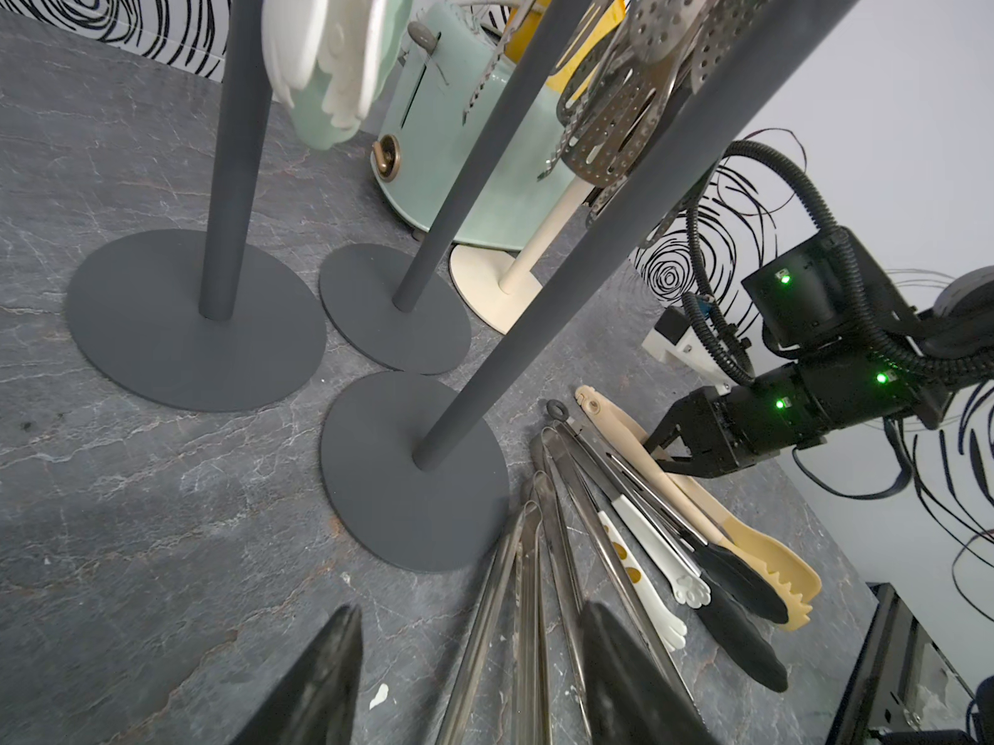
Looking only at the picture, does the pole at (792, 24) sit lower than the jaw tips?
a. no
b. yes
a
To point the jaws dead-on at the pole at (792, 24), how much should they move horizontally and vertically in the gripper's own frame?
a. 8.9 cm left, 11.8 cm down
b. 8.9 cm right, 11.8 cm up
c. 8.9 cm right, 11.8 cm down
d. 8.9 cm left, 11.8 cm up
b
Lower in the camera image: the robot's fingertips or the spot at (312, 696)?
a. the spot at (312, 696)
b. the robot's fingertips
a
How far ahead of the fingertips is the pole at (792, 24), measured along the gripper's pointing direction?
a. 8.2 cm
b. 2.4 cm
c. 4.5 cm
a
